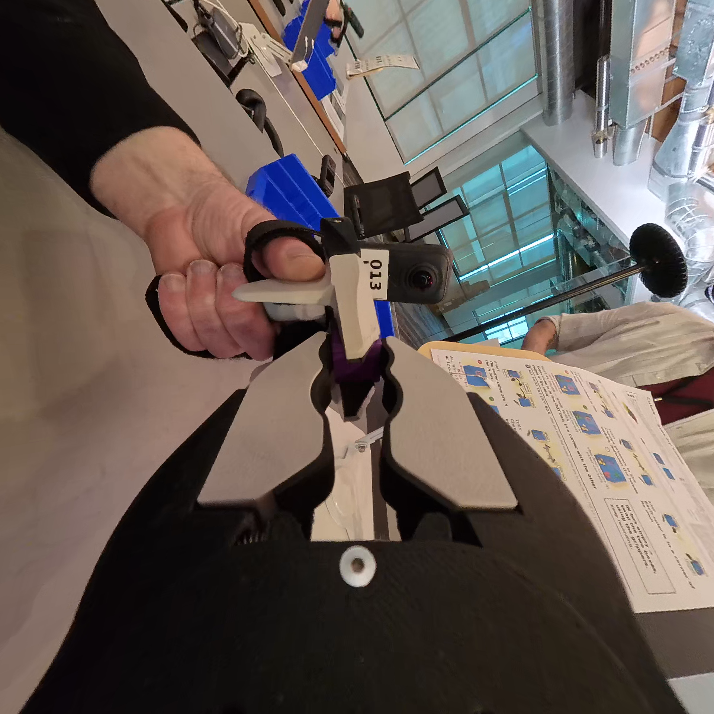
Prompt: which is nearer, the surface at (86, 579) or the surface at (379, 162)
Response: The surface at (86, 579)

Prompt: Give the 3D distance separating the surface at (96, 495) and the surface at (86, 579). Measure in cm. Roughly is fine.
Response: Around 5 centimeters

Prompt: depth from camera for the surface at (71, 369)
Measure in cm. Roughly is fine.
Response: Around 21 centimeters

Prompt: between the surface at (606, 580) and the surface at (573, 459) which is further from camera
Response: The surface at (573, 459)

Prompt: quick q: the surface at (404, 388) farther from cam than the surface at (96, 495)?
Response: No

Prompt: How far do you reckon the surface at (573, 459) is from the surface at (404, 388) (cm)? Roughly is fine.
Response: Around 36 centimeters

